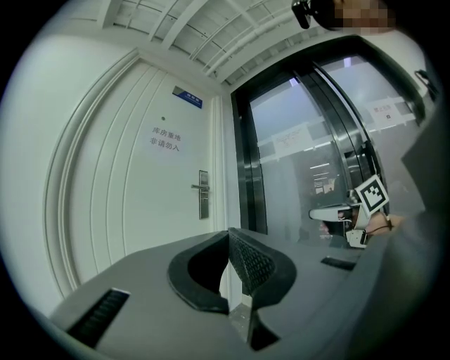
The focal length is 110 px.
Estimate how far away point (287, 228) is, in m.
0.73
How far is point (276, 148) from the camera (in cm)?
88.6
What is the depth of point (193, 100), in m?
0.80
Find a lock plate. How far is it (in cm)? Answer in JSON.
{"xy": [202, 195], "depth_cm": 70.6}
